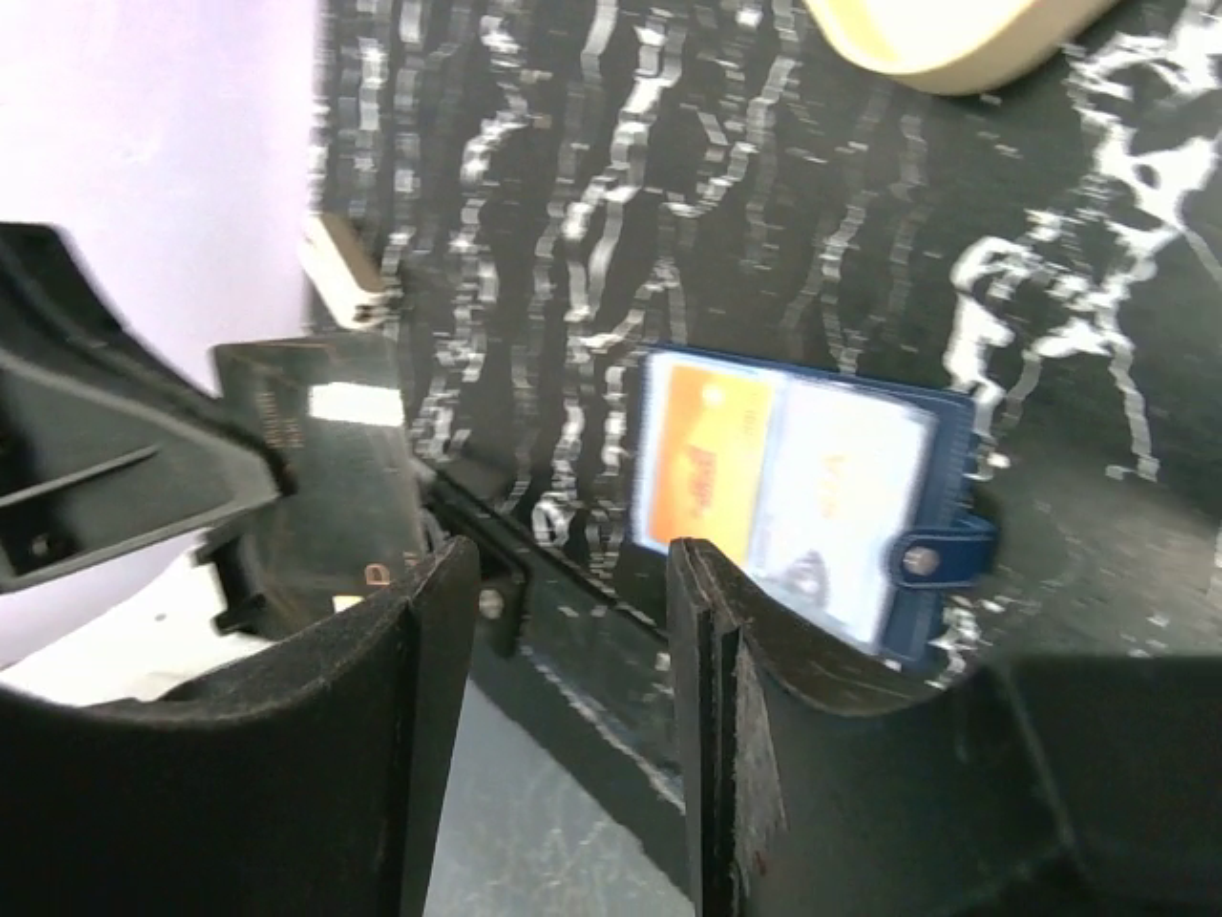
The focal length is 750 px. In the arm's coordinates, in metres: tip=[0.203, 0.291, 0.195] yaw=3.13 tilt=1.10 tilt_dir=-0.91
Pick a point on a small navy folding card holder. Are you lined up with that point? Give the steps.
Small navy folding card holder: at (825, 478)
Spot straight below the gripper: (958, 479)
Gap right in the image ~ -0.048 m
Gap up in the image ~ -0.004 m
Image right, in the arm's axes = (cos(yaw), sin(yaw)) = (cos(3.13), sin(3.13)) = (-1.000, 0.012)
Image up, in the arm's axes = (-sin(yaw), cos(yaw)) = (-0.012, -1.000)
Move = gap right * image right + gap up * image up = -0.048 * (-1.000, 0.012) + (-0.004) * (-0.012, -1.000) = (0.048, 0.003) m
Target = tip + move = (0.203, 0.291) + (0.048, 0.003) = (0.251, 0.294) m
Length of the move = sqrt(0.048**2 + 0.003**2) = 0.048 m
Lined up (within 0.02 m)? 0.048 >= 0.02, so no
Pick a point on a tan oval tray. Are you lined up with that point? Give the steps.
Tan oval tray: at (940, 46)
Spot straight below the gripper: (958, 479)
Gap right in the image ~ 0.006 m (measured parallel to the ground, though from here the point appears left of the landing spot)
Gap up in the image ~ 0.131 m
Image right, in the arm's axes = (cos(yaw), sin(yaw)) = (cos(3.13), sin(3.13)) = (-1.000, 0.012)
Image up, in the arm's axes = (-sin(yaw), cos(yaw)) = (-0.012, -1.000)
Move = gap right * image right + gap up * image up = 0.006 * (-1.000, 0.012) + 0.131 * (-0.012, -1.000) = (-0.008, -0.131) m
Target = tip + move = (0.203, 0.291) + (-0.008, -0.131) = (0.195, 0.160) m
Length of the move = sqrt((-0.008)**2 + (-0.131)**2) = 0.131 m
Lined up (within 0.02 m)? 0.131 >= 0.02, so no
